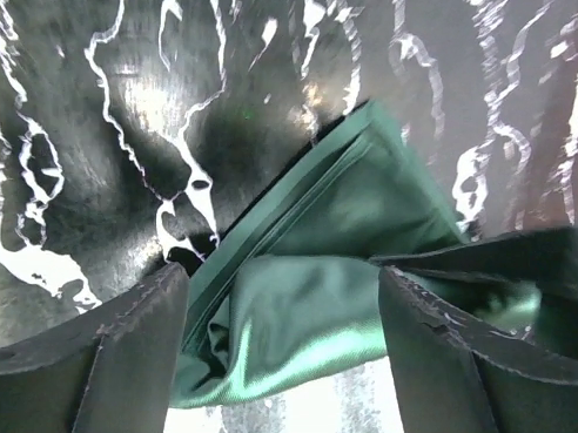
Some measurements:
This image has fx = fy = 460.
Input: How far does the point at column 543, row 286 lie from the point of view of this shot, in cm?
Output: The camera is 14.2 centimeters from the point at column 543, row 286.
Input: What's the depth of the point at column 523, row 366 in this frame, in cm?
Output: 7.1 centimeters from the camera.
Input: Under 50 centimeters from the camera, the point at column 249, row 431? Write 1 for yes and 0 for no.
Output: 1
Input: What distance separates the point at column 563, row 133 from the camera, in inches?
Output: Approximately 11.5 inches.
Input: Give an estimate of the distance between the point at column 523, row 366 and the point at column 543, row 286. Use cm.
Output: roughly 8.4 centimeters
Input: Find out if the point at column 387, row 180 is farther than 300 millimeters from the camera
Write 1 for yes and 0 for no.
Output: 0
